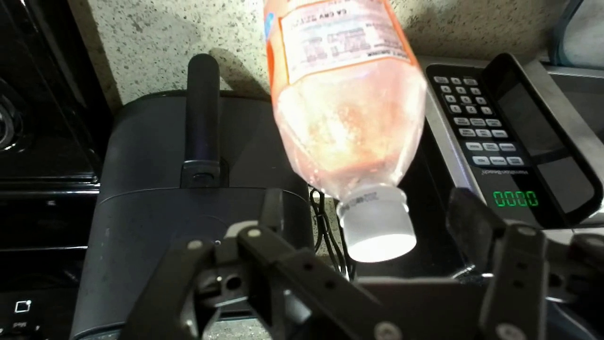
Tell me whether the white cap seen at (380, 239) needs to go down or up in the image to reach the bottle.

up

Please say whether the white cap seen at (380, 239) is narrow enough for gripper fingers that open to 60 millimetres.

yes

